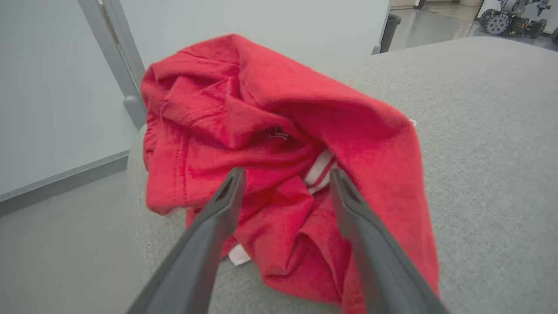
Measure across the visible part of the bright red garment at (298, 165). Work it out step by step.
Real size ≈ 10.9 cm
Opposite edges: (254, 261), (338, 82)
Size in the image = sqrt((338 - 254)^2 + (261 - 82)^2) = 198 px
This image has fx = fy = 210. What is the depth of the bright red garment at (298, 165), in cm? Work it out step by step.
Distance from the camera = focal length * real size / size in the image = 210 * 10.9 / 198 = 11.6 cm
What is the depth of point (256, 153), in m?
0.122
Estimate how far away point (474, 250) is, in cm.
13.5
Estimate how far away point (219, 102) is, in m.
0.127
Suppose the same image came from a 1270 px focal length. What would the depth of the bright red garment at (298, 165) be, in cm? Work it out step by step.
Distance from the camera = focal length * real size / size in the image = 1270 * 10.9 / 198 = 69.9 cm
